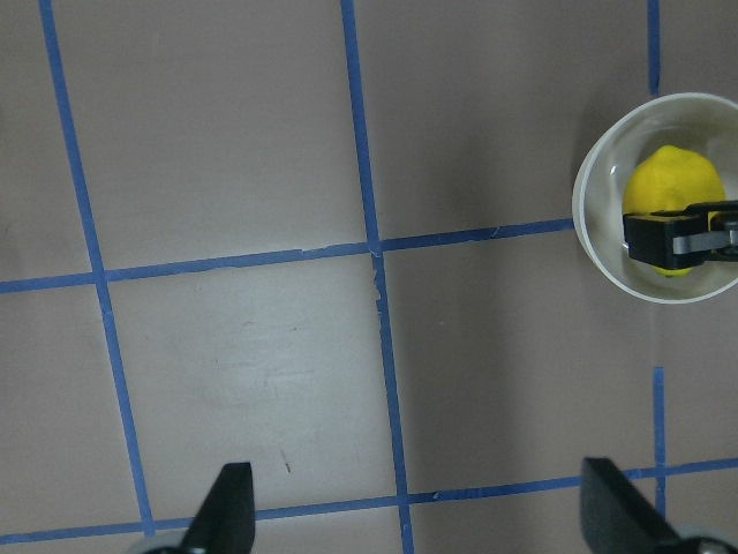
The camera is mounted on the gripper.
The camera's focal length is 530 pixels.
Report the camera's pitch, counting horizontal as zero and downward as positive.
Roughly 80 degrees.
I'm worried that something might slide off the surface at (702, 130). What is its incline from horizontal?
Roughly 83 degrees.
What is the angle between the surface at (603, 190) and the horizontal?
Roughly 2 degrees.
